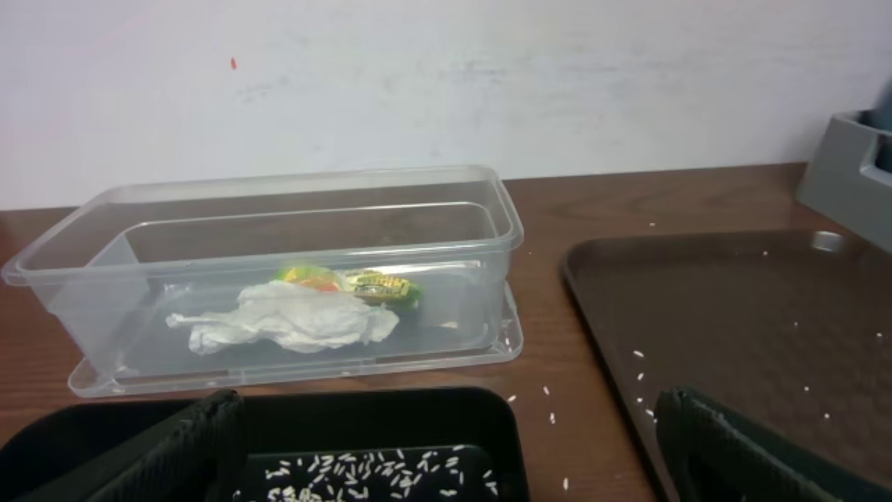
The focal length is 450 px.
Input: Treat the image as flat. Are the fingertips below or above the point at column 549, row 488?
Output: above
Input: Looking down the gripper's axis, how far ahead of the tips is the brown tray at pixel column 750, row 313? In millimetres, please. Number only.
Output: 234
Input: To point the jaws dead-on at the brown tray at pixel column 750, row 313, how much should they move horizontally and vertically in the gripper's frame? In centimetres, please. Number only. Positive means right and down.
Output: 24.4, 13.1
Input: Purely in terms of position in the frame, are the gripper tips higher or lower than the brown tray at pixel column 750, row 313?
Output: lower
